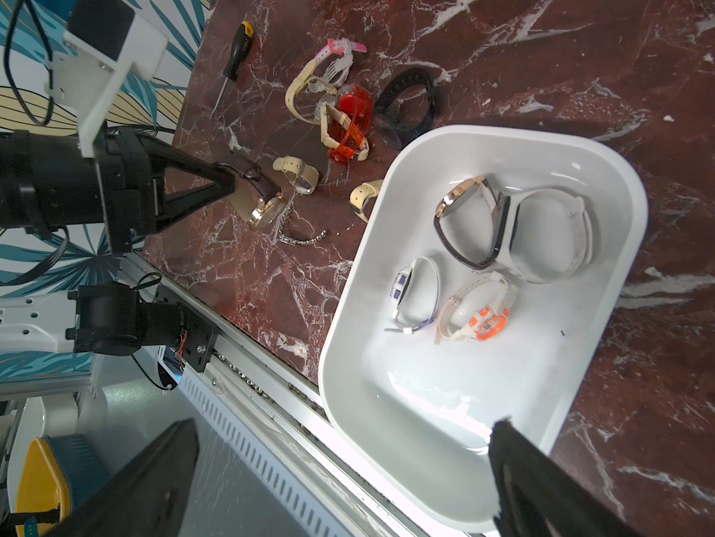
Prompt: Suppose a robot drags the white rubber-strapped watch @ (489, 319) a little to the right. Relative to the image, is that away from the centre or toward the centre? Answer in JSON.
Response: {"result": "away from the centre"}

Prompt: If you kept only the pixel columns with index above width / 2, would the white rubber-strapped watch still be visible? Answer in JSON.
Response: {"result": "yes"}

